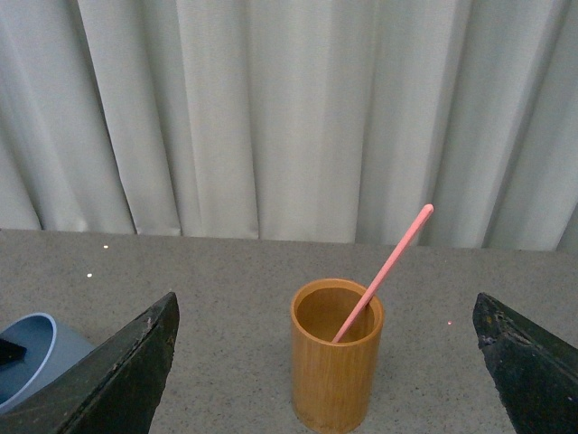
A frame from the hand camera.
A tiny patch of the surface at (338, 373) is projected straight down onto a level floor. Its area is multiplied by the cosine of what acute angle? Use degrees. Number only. 89
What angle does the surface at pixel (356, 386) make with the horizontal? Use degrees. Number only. 90
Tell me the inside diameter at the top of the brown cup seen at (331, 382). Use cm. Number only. 7.7
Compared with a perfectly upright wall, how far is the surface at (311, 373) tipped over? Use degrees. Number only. 0
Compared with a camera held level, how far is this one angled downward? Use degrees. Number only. 30
